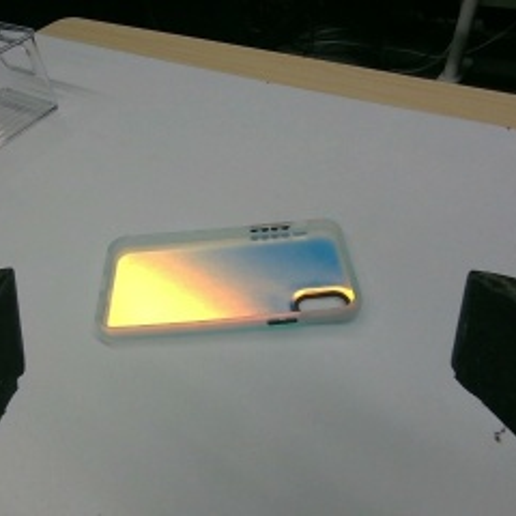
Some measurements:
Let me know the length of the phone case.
Approx. 149 millimeters.
